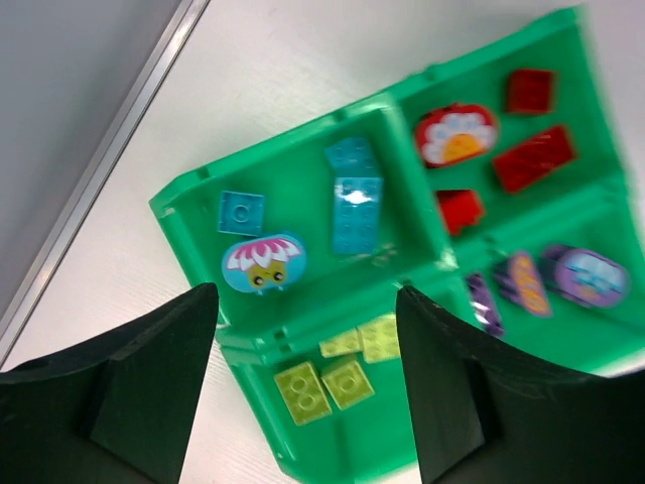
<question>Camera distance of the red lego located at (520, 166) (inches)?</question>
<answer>12.0 in</answer>
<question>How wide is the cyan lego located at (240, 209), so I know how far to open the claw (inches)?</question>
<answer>1.3 in</answer>
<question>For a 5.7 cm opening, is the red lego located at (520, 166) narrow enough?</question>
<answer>yes</answer>
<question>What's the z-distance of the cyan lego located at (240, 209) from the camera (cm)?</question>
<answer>29.4 cm</answer>
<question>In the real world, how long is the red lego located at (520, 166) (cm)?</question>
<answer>6.3 cm</answer>
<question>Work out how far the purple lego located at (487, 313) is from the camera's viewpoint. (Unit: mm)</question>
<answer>318 mm</answer>
